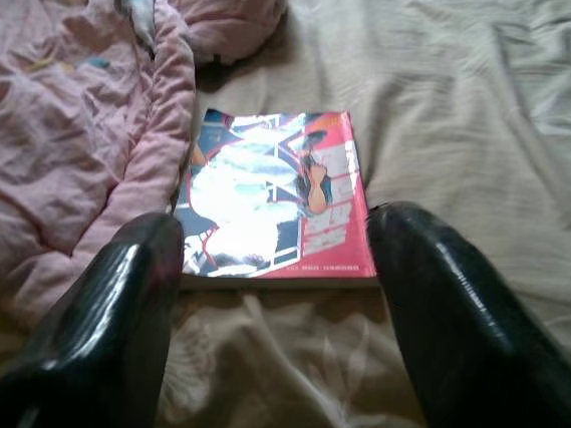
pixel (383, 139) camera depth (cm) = 38.5
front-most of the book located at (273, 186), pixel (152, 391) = pixel (152, 391)
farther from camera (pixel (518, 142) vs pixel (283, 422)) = pixel (518, 142)
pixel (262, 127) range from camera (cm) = 39.9
